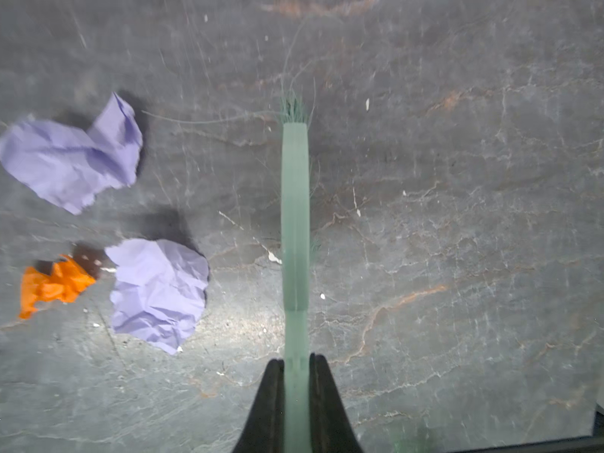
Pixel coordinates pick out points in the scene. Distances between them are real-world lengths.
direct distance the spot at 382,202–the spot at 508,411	10.6 in
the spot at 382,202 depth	9.2 in
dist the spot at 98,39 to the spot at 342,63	7.2 in
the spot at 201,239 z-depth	8.0 in
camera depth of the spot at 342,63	8.5 in
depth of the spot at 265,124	8.1 in
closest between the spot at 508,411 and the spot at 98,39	The spot at 98,39
